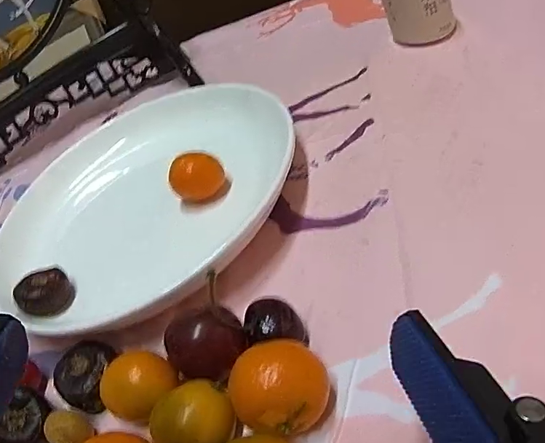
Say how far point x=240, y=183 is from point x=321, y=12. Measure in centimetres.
about 32.1 centimetres
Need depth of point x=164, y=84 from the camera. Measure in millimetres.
about 529 millimetres
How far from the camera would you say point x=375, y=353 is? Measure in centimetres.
about 19.0 centimetres
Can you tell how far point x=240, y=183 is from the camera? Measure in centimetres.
about 30.8 centimetres
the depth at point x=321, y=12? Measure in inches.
about 20.2 inches
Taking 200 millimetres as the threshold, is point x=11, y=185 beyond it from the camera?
yes
